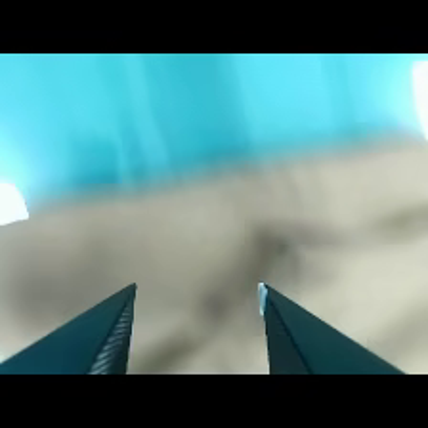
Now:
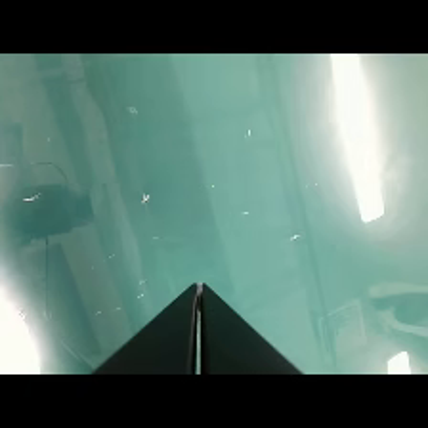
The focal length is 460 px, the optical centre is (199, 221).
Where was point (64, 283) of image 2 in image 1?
out of view
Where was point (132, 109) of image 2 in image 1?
out of view
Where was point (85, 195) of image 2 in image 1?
out of view
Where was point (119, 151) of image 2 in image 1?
out of view
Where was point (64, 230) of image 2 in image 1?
out of view
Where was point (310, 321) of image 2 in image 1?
out of view
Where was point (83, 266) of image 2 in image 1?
out of view
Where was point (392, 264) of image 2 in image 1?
out of view
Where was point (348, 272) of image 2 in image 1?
out of view
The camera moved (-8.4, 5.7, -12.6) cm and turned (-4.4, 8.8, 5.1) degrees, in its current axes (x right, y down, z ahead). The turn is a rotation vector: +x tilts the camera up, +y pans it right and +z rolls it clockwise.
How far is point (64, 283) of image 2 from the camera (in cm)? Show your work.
Same point in image 1: out of view, so can't triangulate
Depth by eye ≈ 33.0 cm
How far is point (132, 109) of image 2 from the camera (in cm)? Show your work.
Same point in image 1: out of view, so can't triangulate
Depth by eye ≈ 32.5 cm
